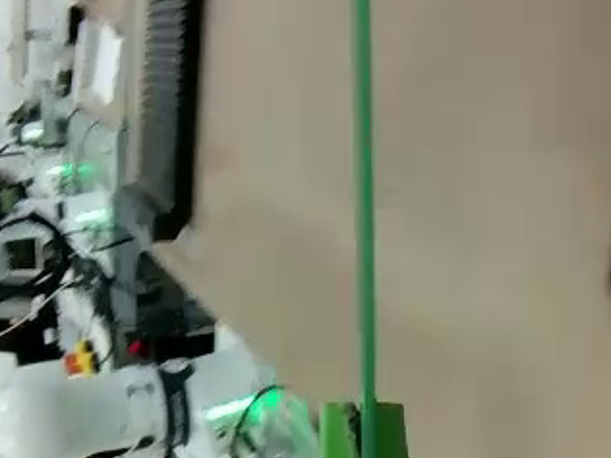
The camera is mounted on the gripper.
> At what distance from the camera does the spot at (289, 344) appear in inches?
22.4 inches.
> What depth would a depth sensor at the camera report for the spot at (501, 95) in inches?
13.2 inches.
> Need the farther of the spot at (341, 236) and the spot at (577, 315) from the camera.
The spot at (341, 236).
> Would the spot at (314, 250) be farther from the viewpoint than the spot at (497, 244)?
Yes.
> please estimate depth for the spot at (553, 107)
Answer in inches.
11.9 inches.
